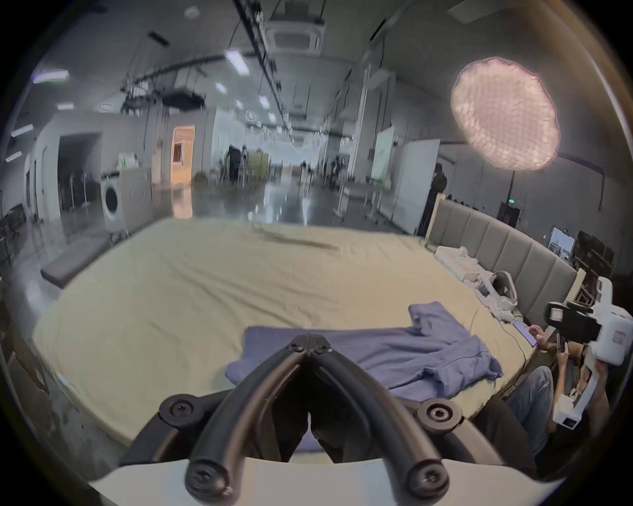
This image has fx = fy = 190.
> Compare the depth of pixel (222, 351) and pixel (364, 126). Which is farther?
Pixel (364, 126)
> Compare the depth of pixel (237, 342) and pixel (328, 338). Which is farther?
Pixel (328, 338)
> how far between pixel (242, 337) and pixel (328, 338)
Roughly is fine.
188 millimetres
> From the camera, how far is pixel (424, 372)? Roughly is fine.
303 millimetres
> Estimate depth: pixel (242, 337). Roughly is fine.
357 millimetres
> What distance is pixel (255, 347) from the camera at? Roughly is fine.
339 millimetres
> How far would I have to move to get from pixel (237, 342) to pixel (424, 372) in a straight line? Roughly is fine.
401 millimetres
